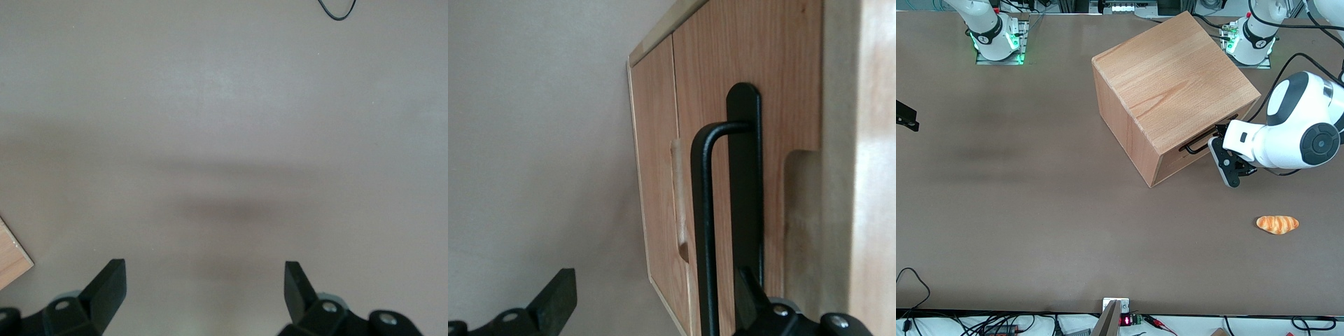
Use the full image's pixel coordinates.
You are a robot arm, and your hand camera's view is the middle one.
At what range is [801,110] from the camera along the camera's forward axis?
0.392 ft

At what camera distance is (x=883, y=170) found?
0.342 ft

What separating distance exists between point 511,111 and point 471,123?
4.4cm

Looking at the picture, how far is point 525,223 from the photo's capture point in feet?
1.158

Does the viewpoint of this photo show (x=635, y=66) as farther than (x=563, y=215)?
No

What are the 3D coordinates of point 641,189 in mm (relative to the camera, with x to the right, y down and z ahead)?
(-46, 25, 387)

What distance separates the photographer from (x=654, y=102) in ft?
0.965

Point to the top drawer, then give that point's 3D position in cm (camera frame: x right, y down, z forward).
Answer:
[791,84], at (5.4, -4.0, 12.3)

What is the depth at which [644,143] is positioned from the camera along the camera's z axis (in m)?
0.347

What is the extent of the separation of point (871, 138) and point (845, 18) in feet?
0.145

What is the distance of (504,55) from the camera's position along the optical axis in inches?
12.51

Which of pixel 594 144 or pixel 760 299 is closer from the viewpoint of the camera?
pixel 760 299

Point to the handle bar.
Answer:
(705, 209)

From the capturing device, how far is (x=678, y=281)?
0.304 meters

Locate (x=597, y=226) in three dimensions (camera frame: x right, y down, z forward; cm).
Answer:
(-11.0, 7.8, 38.8)

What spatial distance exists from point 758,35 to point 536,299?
0.162 metres

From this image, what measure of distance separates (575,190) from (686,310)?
20.8 centimetres

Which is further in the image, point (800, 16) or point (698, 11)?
point (698, 11)

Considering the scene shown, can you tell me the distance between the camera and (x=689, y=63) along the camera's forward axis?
0.213 metres
